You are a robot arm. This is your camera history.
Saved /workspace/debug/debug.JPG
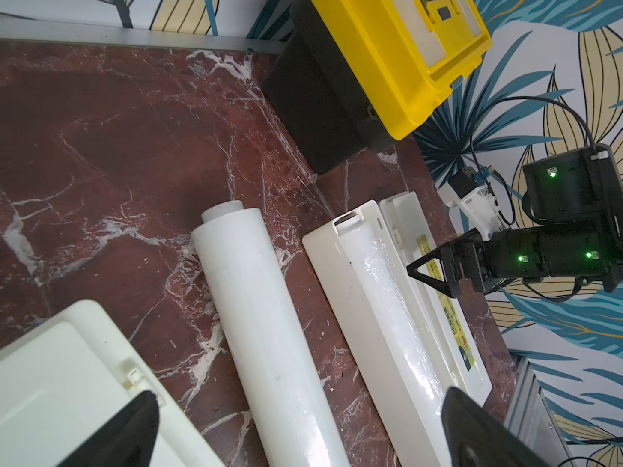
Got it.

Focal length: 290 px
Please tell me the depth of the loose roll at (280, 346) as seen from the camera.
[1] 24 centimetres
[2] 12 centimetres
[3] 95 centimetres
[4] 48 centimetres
1
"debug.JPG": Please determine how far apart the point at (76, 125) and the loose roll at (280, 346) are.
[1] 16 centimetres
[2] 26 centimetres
2
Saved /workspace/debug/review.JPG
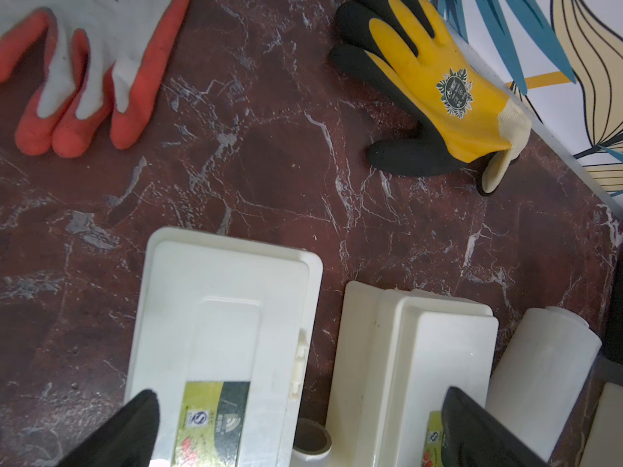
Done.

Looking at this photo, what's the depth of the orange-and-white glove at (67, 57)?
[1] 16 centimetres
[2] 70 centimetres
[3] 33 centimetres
1
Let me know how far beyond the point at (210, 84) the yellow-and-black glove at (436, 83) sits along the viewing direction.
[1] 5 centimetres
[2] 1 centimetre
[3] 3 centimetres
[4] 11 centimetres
1
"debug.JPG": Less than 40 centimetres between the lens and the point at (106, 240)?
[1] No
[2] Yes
2
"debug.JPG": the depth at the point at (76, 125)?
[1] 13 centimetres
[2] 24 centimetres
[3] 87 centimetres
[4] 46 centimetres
2
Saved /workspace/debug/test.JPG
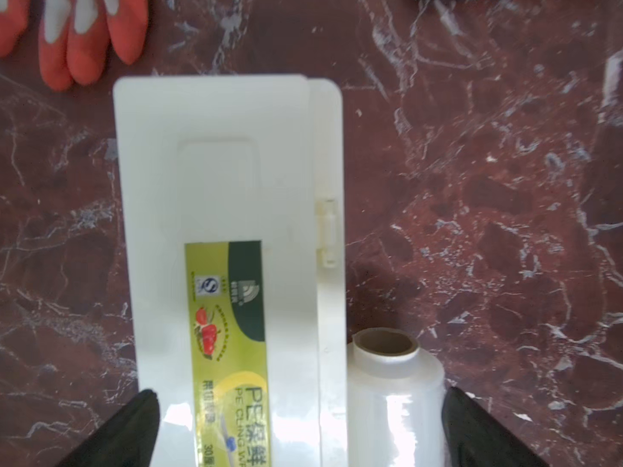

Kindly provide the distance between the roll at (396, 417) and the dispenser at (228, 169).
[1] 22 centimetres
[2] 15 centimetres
2
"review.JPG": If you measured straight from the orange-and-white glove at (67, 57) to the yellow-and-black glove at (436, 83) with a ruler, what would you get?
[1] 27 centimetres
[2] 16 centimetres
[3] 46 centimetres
1
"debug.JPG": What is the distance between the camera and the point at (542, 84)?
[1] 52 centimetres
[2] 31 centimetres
1
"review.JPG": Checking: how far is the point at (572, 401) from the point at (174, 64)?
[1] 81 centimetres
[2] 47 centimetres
2
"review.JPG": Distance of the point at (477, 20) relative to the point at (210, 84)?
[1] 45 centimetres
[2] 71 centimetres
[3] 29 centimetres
3
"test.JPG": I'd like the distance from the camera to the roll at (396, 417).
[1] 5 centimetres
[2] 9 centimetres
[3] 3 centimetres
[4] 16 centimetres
4
